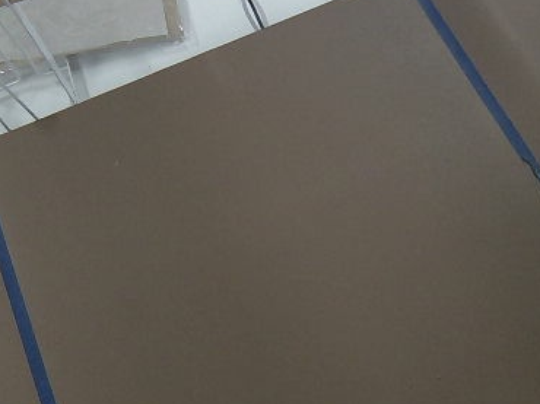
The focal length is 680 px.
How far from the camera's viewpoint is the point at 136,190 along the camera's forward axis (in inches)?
21.14

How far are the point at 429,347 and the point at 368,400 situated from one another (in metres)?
0.058

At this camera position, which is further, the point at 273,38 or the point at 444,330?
the point at 273,38

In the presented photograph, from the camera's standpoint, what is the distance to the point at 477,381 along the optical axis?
469 mm

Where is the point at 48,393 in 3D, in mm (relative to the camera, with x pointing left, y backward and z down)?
(158, -483, 137)

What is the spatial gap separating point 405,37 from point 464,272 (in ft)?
0.682

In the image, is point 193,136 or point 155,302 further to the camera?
point 193,136

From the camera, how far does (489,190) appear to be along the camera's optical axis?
1.705 ft

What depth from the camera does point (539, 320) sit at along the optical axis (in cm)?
48.2

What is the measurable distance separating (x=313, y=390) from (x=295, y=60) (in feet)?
0.885

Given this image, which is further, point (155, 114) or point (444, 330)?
point (155, 114)

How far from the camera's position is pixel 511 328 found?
480mm

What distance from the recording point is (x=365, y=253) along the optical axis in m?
0.508

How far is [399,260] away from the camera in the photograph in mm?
504

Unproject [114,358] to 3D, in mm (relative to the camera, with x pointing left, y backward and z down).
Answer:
(112, -490, 113)

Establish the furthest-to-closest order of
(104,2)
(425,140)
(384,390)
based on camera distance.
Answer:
(104,2) > (425,140) > (384,390)

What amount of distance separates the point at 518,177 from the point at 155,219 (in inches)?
11.13

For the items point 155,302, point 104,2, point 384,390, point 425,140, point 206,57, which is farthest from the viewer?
point 104,2

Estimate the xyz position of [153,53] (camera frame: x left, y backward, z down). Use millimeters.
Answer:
(119, -703, -153)

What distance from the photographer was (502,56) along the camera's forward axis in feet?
1.847

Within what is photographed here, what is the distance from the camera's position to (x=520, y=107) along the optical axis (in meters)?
0.545

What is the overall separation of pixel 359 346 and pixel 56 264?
23.6 centimetres

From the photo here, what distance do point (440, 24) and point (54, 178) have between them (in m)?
0.344
